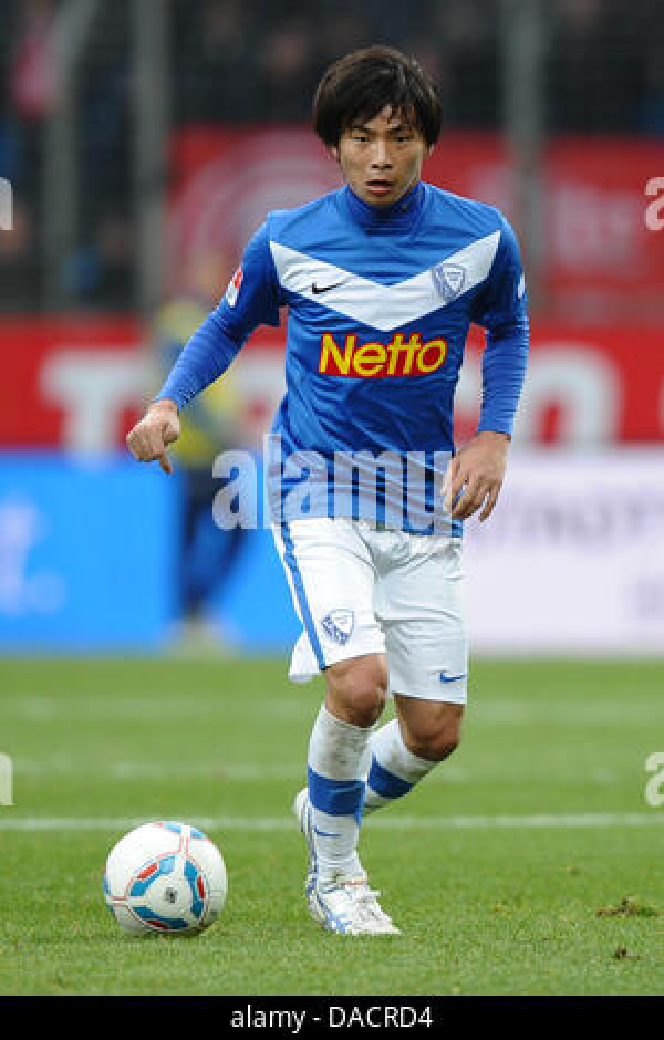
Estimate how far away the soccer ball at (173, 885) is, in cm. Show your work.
Endpoints: (103, 878), (228, 878)
Real span ≈ 30.9 cm
Span in pixels = 228 − 103 = 125 px
Focal length ≈ 4370 px
Distance from the camera = focal length × real span / span in pixels = 4370 × 30.9 / 125 = 1080.3 cm
